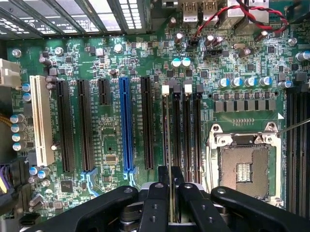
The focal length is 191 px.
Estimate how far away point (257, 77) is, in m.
0.189
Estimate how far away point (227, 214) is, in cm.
9.8
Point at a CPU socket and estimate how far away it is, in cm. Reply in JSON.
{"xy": [244, 169], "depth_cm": 19.4}
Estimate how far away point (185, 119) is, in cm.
18.8
